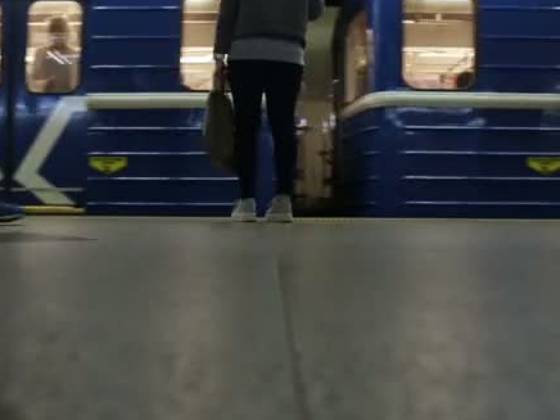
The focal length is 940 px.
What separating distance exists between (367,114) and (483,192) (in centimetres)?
90

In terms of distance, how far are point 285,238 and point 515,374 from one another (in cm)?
224

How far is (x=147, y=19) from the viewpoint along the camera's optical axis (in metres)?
6.13

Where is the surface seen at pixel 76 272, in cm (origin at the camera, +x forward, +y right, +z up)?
(224, -49, -15)

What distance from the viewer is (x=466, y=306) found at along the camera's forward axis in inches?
71.8

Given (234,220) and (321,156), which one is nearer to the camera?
(234,220)

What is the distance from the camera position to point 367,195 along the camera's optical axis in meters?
6.02

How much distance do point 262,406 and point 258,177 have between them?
15.9ft

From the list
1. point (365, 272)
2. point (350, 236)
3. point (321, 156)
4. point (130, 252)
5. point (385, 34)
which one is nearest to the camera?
point (365, 272)

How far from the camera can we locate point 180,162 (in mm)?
6007

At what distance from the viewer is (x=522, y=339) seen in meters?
1.52

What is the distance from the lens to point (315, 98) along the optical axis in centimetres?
963

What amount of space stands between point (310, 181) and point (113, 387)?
7.39 m

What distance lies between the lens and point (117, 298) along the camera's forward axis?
6.08 feet

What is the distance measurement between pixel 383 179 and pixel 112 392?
15.7 feet

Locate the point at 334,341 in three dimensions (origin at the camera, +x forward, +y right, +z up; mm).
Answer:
(1492, 87, -209)

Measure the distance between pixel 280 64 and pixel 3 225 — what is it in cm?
153

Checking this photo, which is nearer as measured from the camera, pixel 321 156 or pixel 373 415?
pixel 373 415

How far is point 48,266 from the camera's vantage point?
92.4 inches

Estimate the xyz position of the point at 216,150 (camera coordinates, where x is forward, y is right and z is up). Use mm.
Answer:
(4760, -324, 301)

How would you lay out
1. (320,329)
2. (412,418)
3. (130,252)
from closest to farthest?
1. (412,418)
2. (320,329)
3. (130,252)

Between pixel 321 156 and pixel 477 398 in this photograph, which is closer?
pixel 477 398

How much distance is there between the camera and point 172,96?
6027mm
